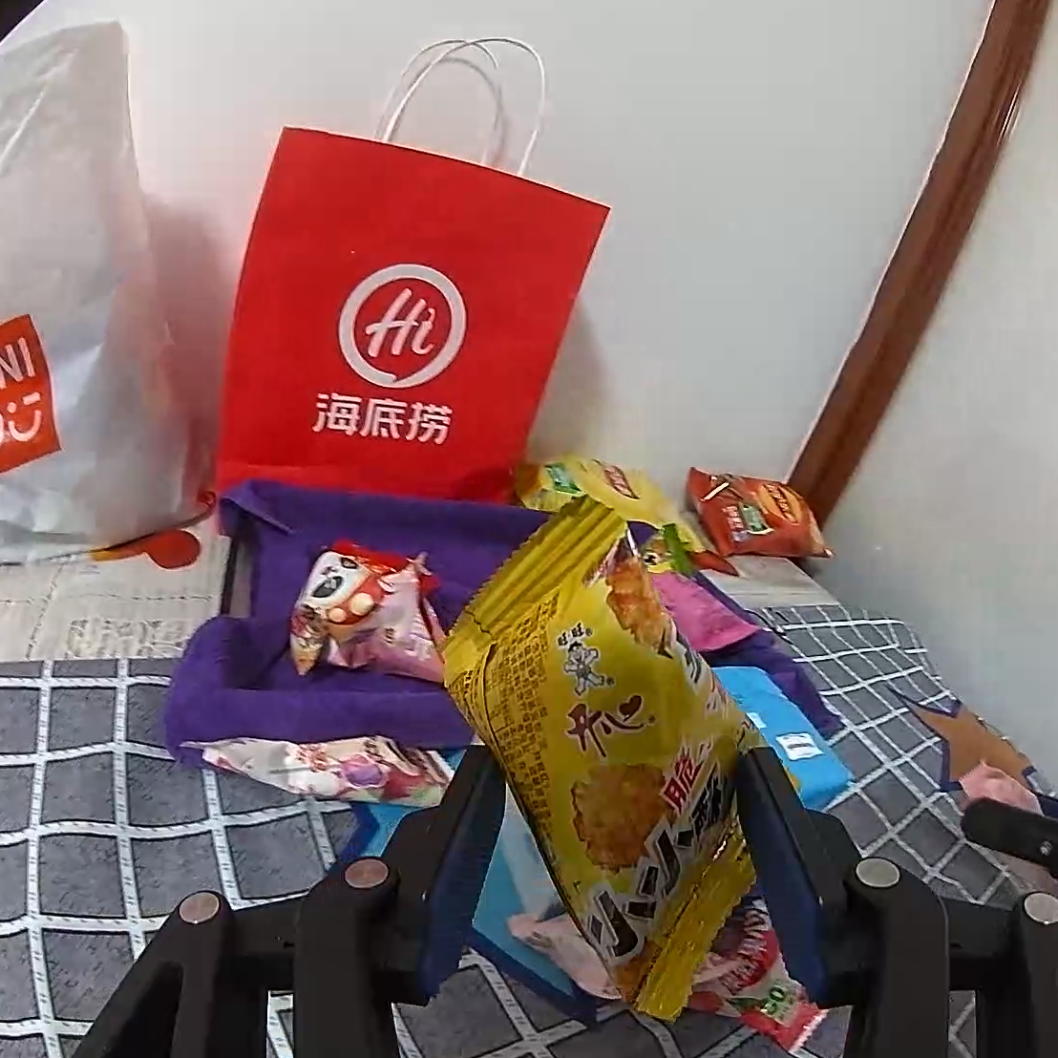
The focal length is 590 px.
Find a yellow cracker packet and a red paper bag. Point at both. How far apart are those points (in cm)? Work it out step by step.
Yellow cracker packet: pixel (607, 741), depth ≈ 9.0 cm
Red paper bag: pixel (402, 321), depth ≈ 32.6 cm
Difference across the image ≈ 24.7 cm
Depth difference = 32.6 − 9.0 = 23.6 cm
Total distance = √(difference across the image² + depth difference²) = √(24.7² + 23.6²) = 34.2 cm
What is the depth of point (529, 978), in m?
0.18
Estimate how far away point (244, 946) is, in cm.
5.9
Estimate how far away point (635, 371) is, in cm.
56.0
